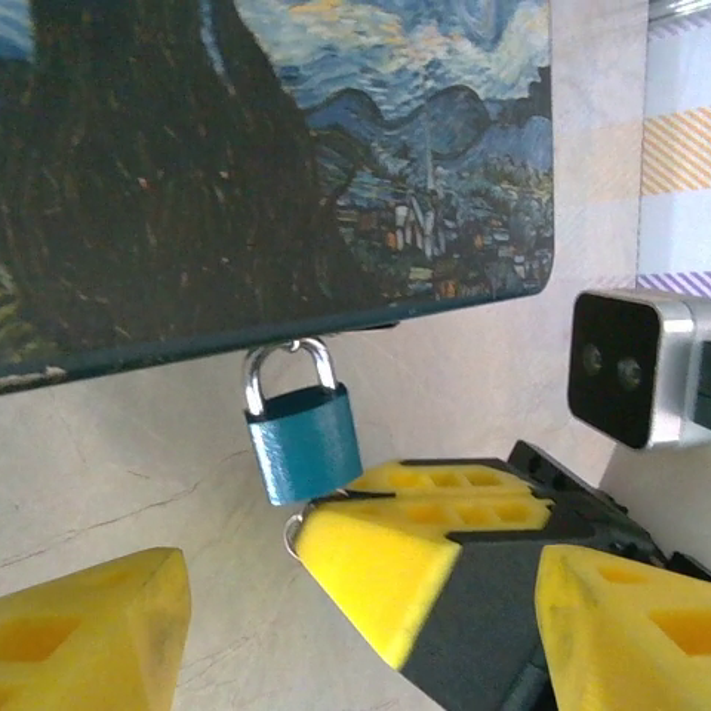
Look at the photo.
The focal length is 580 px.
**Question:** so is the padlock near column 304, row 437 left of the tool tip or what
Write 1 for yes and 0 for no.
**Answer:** 1

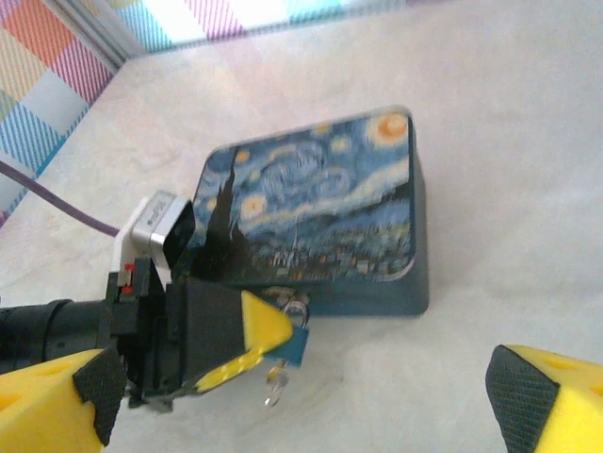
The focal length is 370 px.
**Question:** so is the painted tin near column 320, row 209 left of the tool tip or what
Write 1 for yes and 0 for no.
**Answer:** 0

